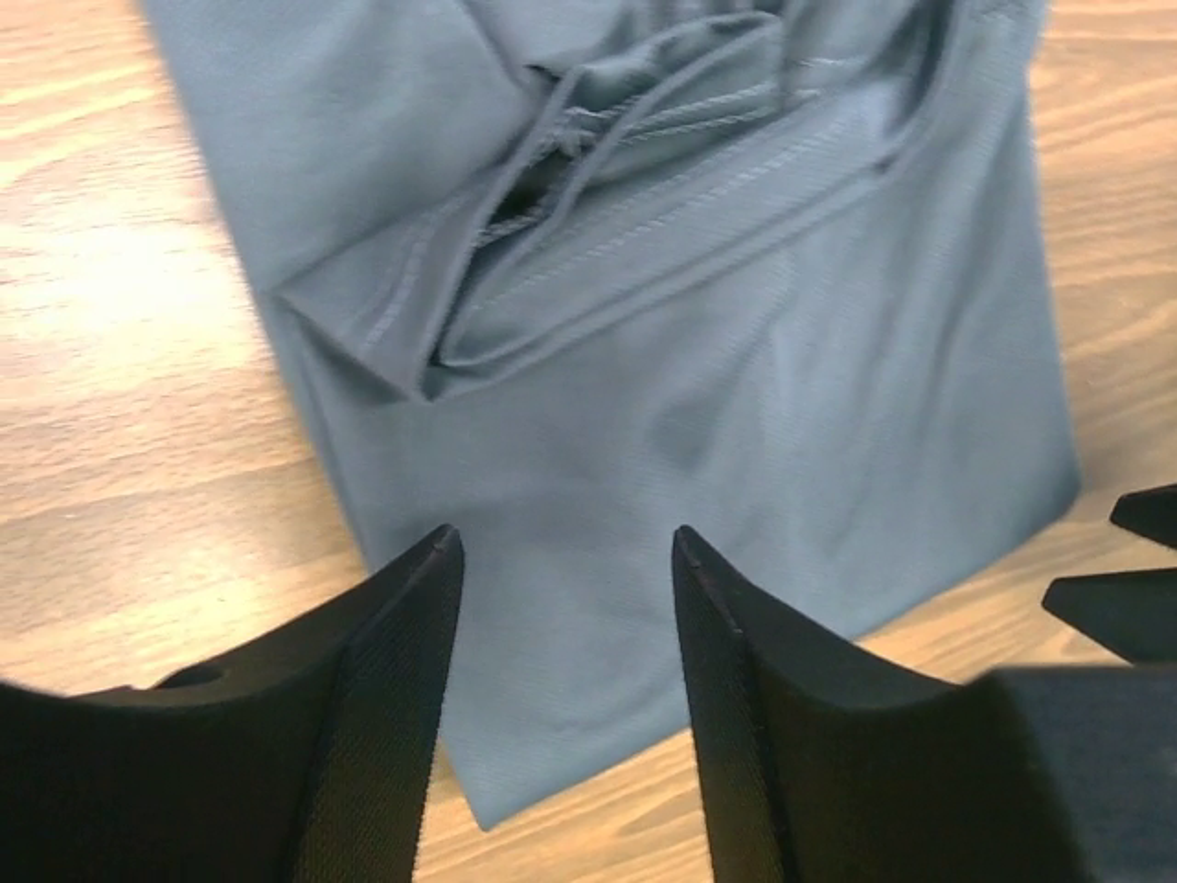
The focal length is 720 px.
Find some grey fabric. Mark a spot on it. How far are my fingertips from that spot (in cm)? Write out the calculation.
Where the fingertips would meet: at (562, 541), depth ≈ 14.9 cm
Grey fabric: at (611, 271), depth ≈ 16.7 cm
Ahead = object depth - fingertip depth = 16.7 - 14.9 = 1.8 cm
Right of the fingertips ≈ 1.1 cm
Down from the fingertips ≈ -6.0 cm
Total distance = √(ahead² + right² + down²) = √(1.8² + 1.1² + (-6.0)²) = 6.4 cm
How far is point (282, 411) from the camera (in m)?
0.17
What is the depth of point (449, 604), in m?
0.13
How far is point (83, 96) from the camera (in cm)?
14.7
